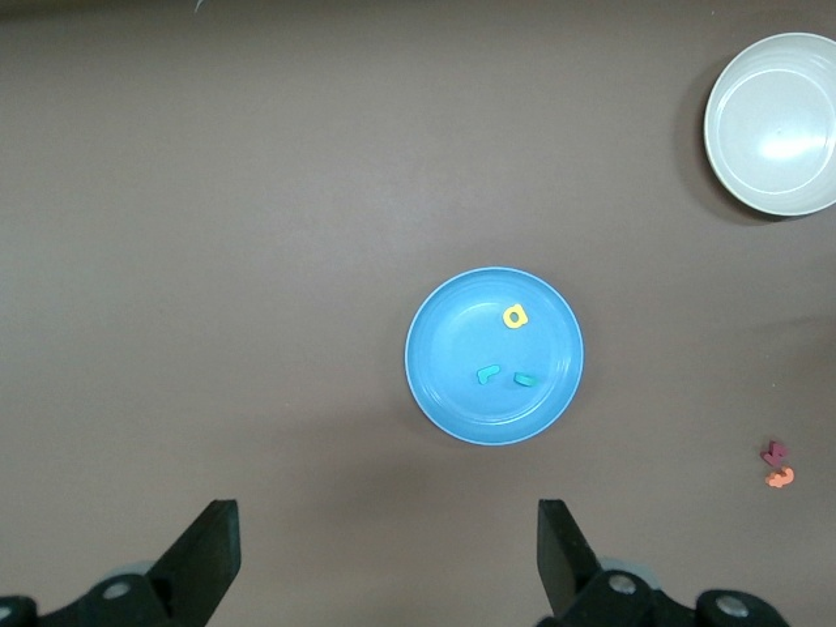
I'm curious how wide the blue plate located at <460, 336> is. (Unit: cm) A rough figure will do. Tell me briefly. The width of the blue plate located at <460, 336> is 20 cm.
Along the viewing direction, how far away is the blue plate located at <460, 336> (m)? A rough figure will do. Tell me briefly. From the lens, the blue plate located at <460, 336> is about 0.57 m away.
